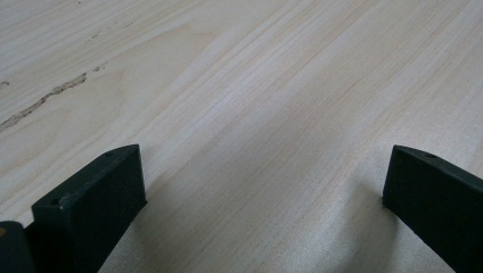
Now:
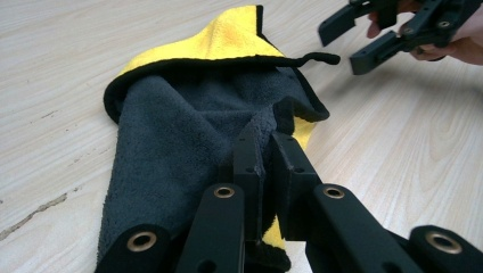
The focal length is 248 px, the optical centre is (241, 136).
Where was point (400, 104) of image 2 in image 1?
out of view
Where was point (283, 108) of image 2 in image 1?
moved
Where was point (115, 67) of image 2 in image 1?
out of view
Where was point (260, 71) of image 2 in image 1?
out of view
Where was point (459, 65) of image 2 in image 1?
out of view
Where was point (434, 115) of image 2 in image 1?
out of view
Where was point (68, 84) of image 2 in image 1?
out of view
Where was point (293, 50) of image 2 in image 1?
out of view
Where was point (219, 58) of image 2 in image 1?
out of view
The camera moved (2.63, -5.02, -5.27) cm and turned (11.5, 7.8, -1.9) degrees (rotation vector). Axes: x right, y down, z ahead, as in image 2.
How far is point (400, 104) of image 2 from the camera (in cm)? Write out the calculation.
Same point in image 1: out of view, so can't triangulate
Estimated depth ≈ 28.4 cm
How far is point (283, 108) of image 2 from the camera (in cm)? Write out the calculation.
Same point in image 1: it moved, so can't triangulate
Estimated depth ≈ 15.4 cm
